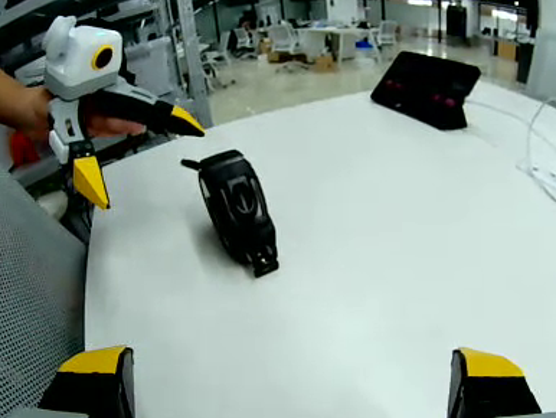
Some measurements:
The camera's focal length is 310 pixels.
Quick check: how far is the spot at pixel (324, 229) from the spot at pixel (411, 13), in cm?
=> I get 609.8 cm.
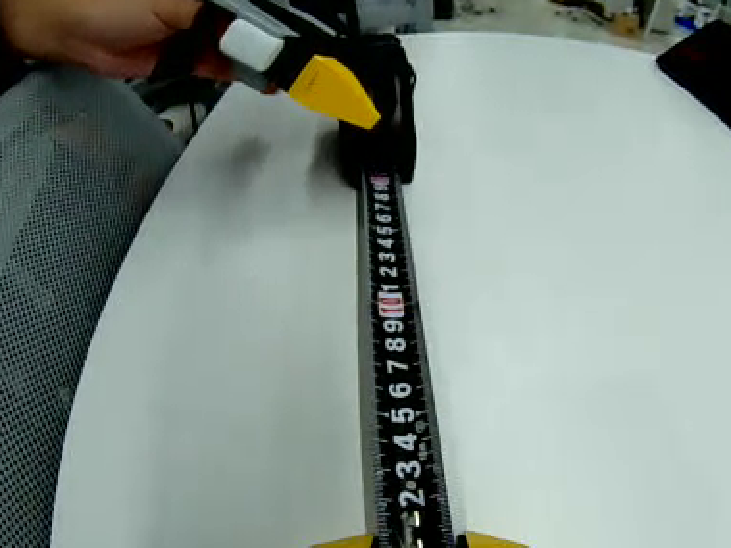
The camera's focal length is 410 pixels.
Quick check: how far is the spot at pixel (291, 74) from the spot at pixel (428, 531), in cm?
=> I get 21.5 cm.
